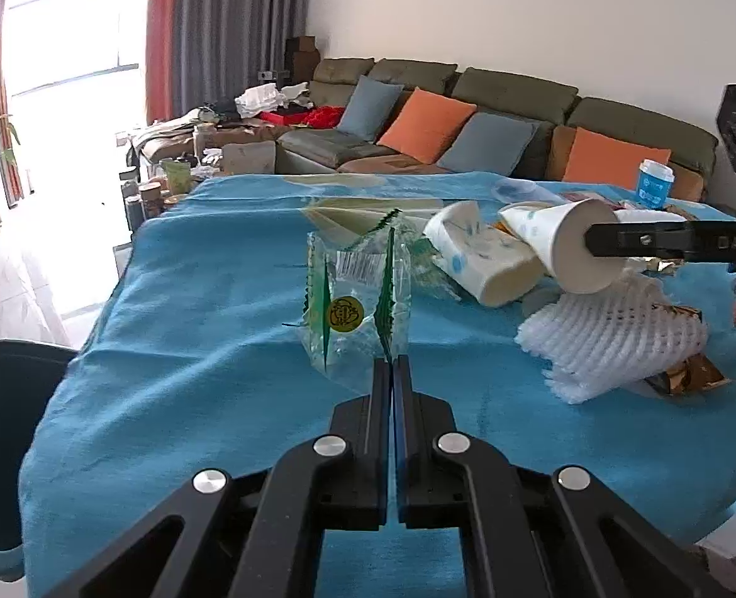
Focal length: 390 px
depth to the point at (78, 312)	128.7 cm
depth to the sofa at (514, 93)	165.7 cm
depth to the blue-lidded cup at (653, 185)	47.2 cm
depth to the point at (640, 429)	13.1 cm
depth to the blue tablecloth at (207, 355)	17.0 cm
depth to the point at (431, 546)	10.0 cm
